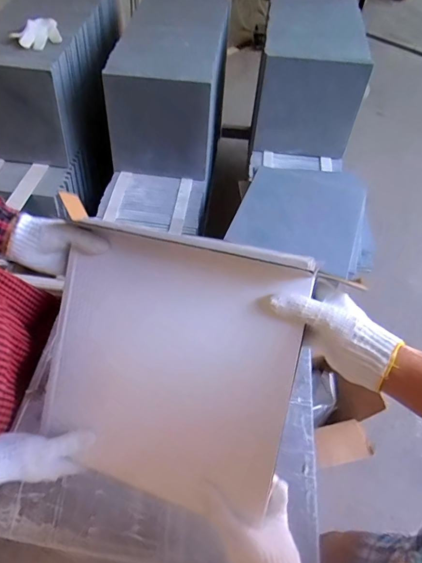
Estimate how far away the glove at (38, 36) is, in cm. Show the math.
Opposite edges: (8, 35), (61, 36)
Real size ≈ 16.6 cm
Size in the image = √((61 − 8)² + (36 − 35)²) = 53 px
Focal length ≈ 380 px
Depth = focal length × real size ÷ size in the image = 380 × 16.6 ÷ 53 = 119.0 cm
